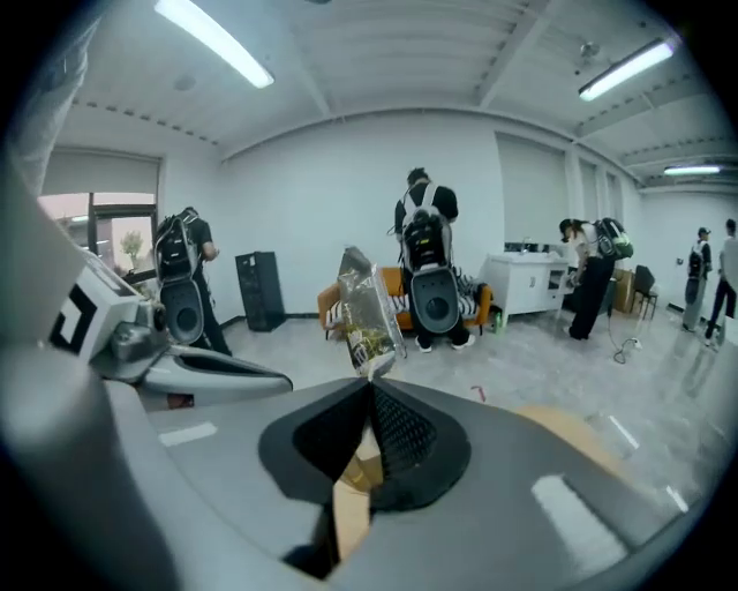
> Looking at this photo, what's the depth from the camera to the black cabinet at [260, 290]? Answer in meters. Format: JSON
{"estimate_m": 2.00}
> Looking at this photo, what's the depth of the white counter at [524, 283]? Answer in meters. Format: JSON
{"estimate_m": 1.58}
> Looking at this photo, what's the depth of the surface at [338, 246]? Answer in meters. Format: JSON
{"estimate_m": 2.19}
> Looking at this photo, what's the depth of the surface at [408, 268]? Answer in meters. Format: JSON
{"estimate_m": 1.22}
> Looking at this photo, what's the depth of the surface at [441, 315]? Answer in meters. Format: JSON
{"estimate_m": 1.23}
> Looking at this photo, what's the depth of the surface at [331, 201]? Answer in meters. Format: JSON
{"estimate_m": 2.06}
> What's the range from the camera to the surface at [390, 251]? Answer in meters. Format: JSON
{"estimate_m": 2.14}
